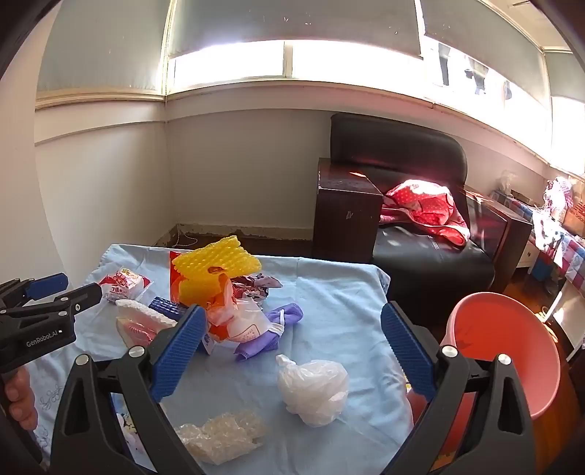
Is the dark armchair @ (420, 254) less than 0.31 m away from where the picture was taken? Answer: Nope
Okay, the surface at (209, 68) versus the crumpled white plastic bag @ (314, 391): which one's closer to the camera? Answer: The crumpled white plastic bag @ (314, 391)
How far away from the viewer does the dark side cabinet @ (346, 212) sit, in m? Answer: About 0.596 m
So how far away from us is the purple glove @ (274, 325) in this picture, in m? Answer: About 0.238 m
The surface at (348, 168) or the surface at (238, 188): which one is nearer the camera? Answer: The surface at (348, 168)
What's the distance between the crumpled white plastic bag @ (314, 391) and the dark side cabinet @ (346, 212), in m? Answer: About 0.506 m
